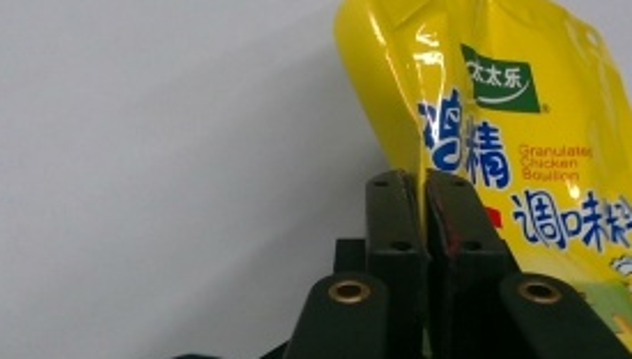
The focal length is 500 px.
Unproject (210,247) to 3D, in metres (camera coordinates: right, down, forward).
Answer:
(-0.032, 0.021, 0.157)

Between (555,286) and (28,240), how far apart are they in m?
0.14

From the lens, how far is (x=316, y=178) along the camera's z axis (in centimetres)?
17.2

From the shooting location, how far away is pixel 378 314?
0.219 feet

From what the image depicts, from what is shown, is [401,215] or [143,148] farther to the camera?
[143,148]

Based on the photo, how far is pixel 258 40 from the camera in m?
0.20

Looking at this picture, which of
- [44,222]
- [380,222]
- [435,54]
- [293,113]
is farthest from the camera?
[293,113]

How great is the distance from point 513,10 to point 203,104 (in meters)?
0.11

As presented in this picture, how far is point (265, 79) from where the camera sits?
0.632 feet

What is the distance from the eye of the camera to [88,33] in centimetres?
19.6

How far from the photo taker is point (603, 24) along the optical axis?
0.748 feet

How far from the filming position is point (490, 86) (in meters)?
0.15

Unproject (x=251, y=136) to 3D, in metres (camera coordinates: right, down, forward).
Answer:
(-0.022, -0.015, 0.179)

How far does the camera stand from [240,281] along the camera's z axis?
0.15 m

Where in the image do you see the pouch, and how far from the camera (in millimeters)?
[555,173], 145 millimeters

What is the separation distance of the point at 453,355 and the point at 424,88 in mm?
66

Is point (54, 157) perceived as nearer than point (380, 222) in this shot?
No
